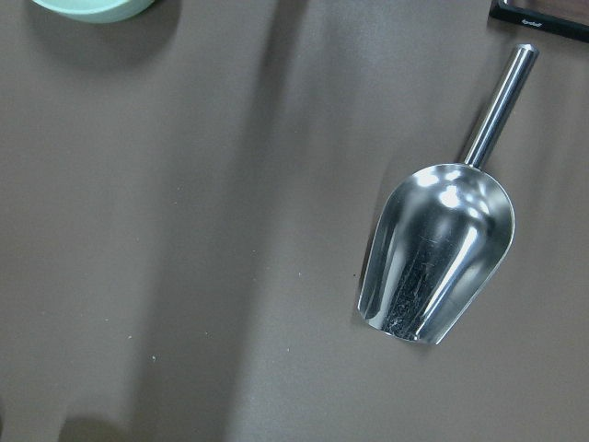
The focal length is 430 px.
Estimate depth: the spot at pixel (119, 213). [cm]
36.1 cm
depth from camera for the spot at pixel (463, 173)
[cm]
31.2 cm
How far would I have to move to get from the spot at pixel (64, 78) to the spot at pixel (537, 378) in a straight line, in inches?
18.6 in
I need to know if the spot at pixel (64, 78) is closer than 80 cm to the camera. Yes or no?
yes
